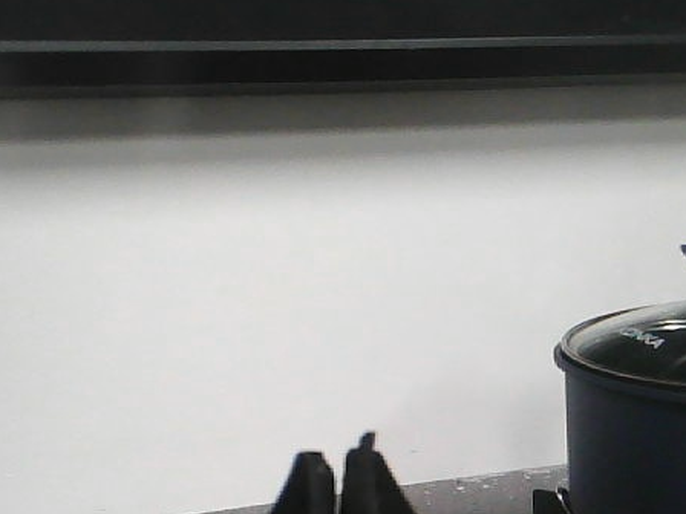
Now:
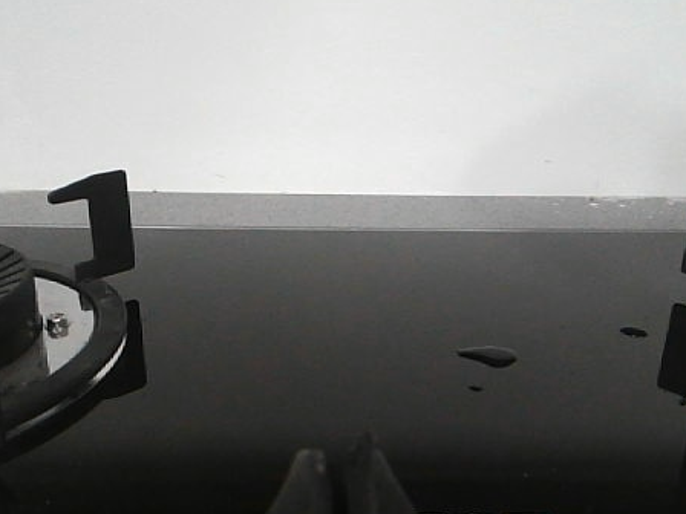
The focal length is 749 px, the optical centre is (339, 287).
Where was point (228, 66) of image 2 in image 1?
[105, 407]
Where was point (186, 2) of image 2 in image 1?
[60, 357]
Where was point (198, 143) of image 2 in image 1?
[77, 482]
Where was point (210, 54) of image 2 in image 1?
[86, 399]
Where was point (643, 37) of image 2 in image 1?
[473, 338]
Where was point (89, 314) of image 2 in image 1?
out of view
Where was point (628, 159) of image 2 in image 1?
[483, 441]
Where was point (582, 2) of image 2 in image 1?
[416, 316]
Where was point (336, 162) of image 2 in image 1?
[216, 480]
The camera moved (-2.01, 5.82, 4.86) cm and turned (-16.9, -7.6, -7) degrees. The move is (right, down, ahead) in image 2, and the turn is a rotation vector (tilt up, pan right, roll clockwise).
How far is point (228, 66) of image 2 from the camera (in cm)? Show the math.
Same point in image 1: (105, 407)
Lens distortion: small
Without the rotation = (105, 407) rotated by (16.9, 7.6, 7) degrees = (211, 162)
Shift in y = 162 - 66 = 96 px
Pixels from centre = 162 - 287 = -125 px
Depth = (focal length * move down - pixels from centre * move ahead) / shift = (749 * 5.82 - (-125) * 4.86) / 96 = (4359.18 - (-607.5)) / 96 = 4966.68 / 96 = 51.7 cm
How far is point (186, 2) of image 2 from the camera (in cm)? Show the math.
Same point in image 1: (60, 357)
Lens distortion: small
Without the rotation = (60, 357) rotated by (16.9, 7.6, 7) degrees = (171, 107)
Shift in y = 107 - 2 = 105 px
Pixels from centre = 107 - 287 = -180 px
Depth = (focal length * move down - pixels from centre * move ahead) / shift = (749 * 5.82 - (-180) * 4.86) / 105 = (4359.18 - (-874.8)) / 105 = 5233.98 / 105 = 49.8 cm
